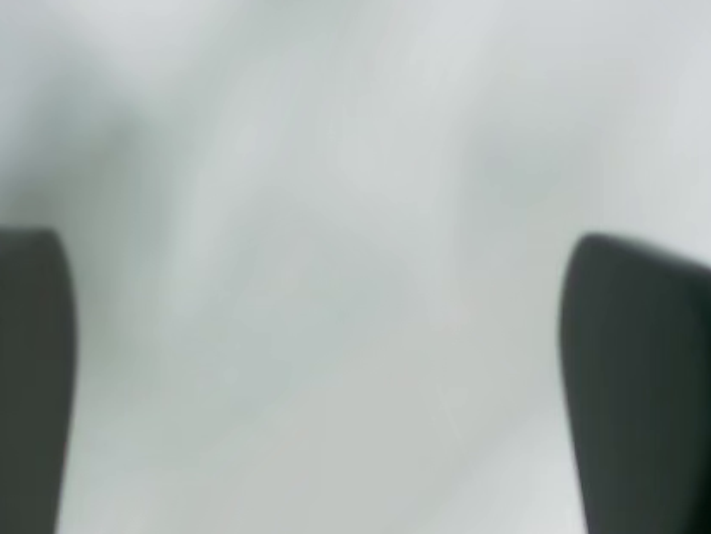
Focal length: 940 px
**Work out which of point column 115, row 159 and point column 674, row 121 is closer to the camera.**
Point column 115, row 159, by the look of it.

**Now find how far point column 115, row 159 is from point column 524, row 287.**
About 112 millimetres.

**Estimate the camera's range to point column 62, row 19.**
Around 224 millimetres.

